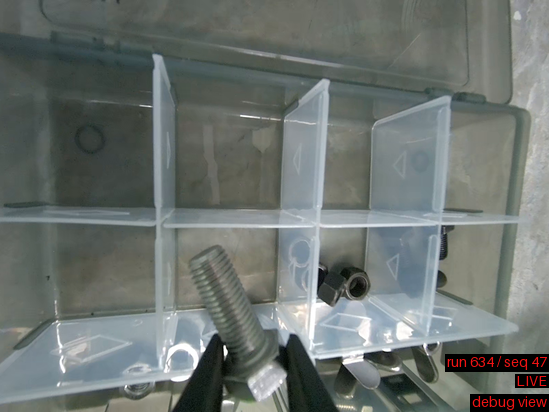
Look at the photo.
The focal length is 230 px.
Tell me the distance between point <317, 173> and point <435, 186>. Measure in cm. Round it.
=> 7
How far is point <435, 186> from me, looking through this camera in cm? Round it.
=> 14
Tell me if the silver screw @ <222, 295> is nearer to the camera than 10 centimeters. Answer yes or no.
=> Yes.
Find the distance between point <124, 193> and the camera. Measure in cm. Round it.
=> 13
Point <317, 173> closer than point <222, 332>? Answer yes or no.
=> No.
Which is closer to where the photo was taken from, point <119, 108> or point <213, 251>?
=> point <213, 251>
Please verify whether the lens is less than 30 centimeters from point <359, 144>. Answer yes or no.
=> Yes.
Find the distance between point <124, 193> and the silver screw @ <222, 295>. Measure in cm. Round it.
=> 10
